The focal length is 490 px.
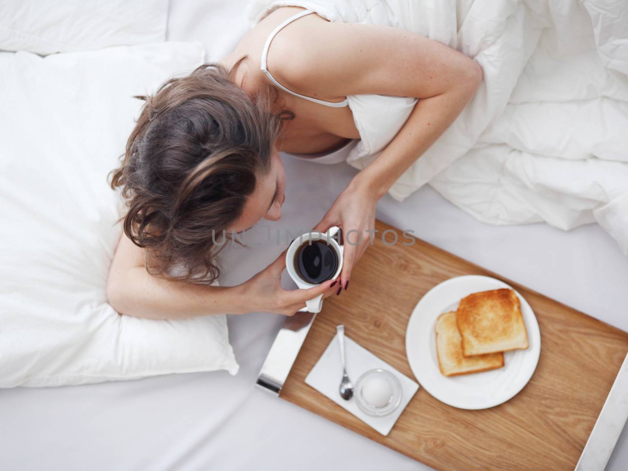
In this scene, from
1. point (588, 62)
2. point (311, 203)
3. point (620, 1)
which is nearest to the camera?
point (620, 1)

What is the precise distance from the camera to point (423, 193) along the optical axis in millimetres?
1253

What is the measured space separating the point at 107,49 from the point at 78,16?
0.10 meters

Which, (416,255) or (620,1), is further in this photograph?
(416,255)

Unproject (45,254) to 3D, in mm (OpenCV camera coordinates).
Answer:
(-567, 40, 1027)

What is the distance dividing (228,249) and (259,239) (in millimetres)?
82

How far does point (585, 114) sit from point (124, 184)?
98 centimetres

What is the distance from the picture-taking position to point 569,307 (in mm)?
1081

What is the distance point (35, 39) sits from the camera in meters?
1.19

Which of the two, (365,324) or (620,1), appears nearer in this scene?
(620,1)

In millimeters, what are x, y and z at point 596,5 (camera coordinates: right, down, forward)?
(523, -427, 905)

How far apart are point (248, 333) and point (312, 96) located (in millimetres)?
602

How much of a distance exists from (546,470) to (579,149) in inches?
27.3

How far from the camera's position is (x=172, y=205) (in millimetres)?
763

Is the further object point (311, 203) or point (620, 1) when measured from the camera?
point (311, 203)

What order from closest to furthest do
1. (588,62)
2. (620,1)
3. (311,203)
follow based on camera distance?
(620,1) < (588,62) < (311,203)

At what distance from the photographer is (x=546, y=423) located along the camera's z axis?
1045 millimetres

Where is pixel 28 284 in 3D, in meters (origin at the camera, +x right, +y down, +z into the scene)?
(-0.59, 0.10, 1.00)

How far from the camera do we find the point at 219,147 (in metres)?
0.74

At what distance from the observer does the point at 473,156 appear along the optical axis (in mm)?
1190

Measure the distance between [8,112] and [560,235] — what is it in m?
1.30

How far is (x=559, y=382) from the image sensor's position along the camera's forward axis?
106cm

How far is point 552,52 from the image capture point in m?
1.07
